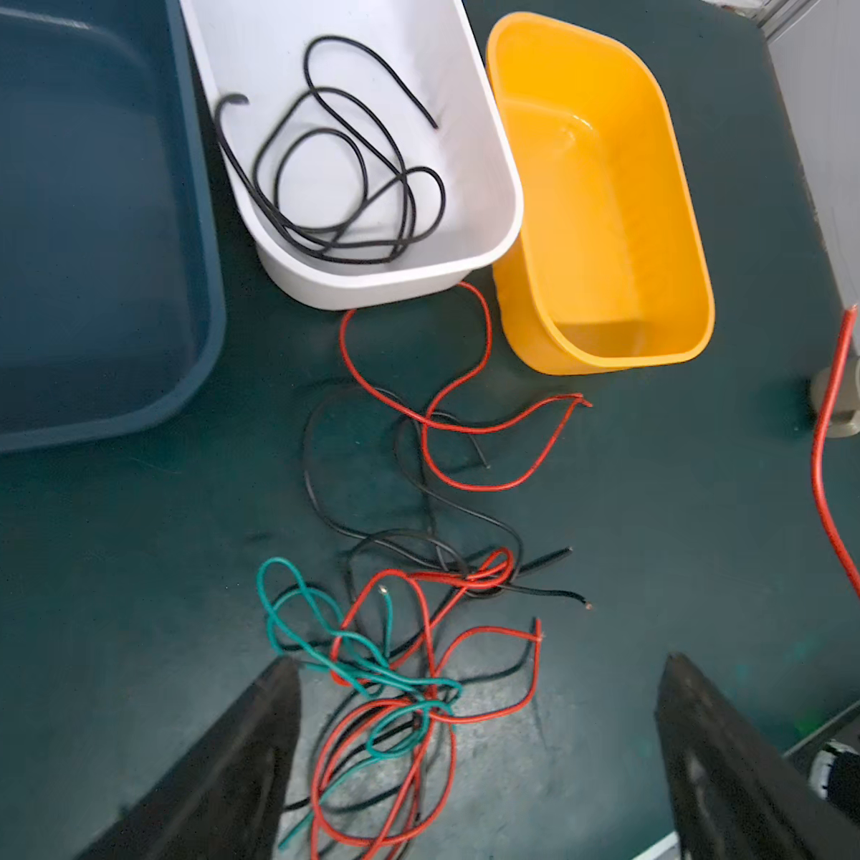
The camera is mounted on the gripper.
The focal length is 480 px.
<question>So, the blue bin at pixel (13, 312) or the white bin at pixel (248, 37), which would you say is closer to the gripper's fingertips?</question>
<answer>the blue bin</answer>
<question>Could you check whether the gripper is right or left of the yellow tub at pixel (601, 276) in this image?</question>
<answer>left</answer>
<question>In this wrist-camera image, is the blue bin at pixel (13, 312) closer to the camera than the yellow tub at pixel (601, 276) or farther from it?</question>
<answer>closer</answer>
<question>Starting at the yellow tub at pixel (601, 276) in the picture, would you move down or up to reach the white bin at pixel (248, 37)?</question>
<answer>up</answer>
